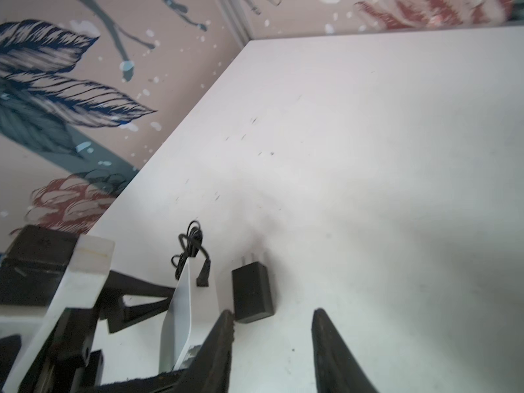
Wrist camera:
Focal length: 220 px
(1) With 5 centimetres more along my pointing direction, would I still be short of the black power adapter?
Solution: Yes.
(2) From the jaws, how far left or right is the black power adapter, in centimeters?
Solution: Left: 2.1 centimetres.
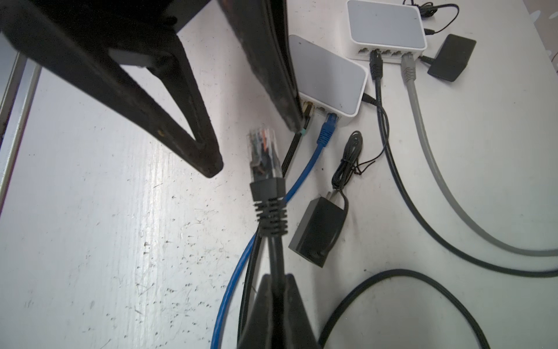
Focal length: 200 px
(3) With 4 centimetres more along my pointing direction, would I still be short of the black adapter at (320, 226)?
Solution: Yes.
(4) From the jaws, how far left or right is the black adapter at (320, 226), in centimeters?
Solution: Right: 3.7 centimetres.
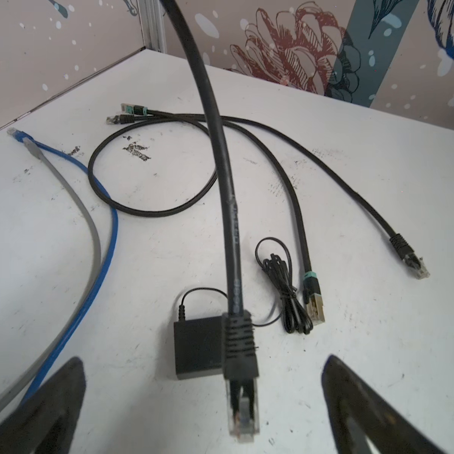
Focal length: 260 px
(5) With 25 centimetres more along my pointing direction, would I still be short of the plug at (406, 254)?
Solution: No.
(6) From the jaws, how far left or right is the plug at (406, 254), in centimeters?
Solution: Right: 20.2 centimetres.
